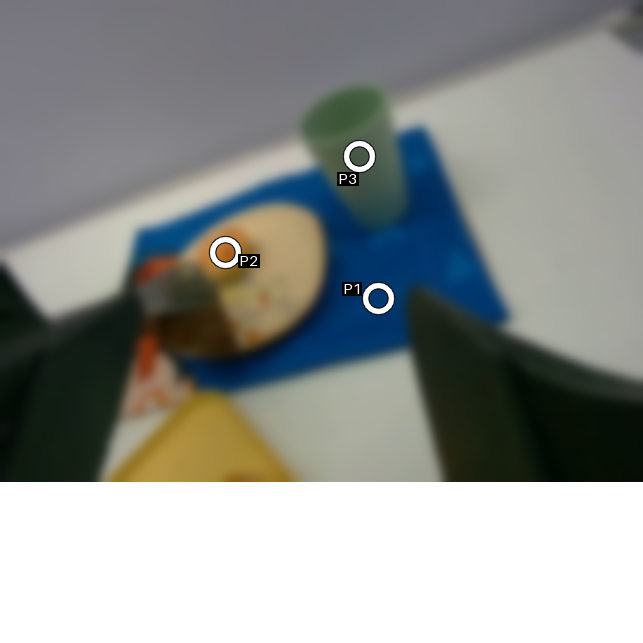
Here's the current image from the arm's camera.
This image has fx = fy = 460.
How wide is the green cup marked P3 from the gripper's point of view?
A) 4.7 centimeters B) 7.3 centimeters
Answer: B)
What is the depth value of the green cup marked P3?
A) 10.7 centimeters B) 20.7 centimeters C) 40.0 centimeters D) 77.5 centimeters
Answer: C)
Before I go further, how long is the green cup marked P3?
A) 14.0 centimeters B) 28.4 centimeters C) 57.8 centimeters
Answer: A)
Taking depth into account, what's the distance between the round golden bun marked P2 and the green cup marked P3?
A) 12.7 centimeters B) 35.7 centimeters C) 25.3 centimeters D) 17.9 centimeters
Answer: D)
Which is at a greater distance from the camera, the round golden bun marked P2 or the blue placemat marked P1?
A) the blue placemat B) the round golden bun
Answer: B)
